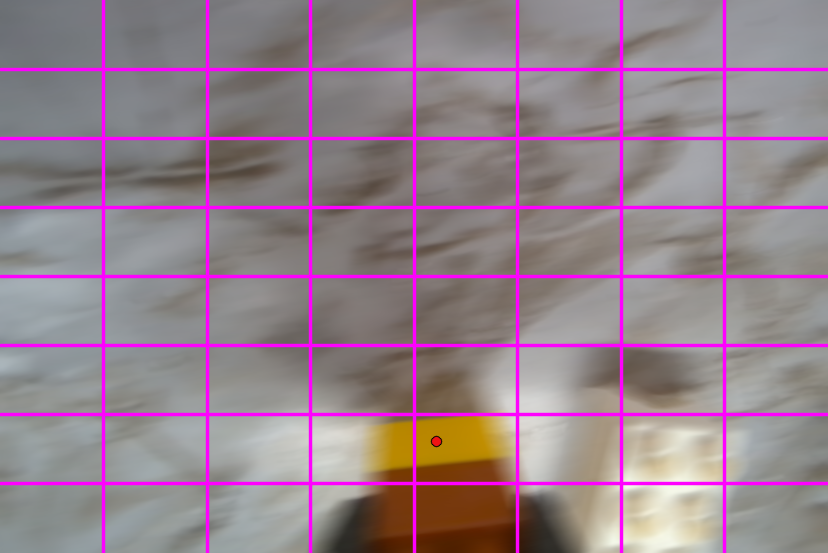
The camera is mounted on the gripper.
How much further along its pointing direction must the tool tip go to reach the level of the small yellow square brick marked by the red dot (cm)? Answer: 2.0
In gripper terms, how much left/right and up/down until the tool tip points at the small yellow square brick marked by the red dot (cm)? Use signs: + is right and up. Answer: [-0.4, +0.0]
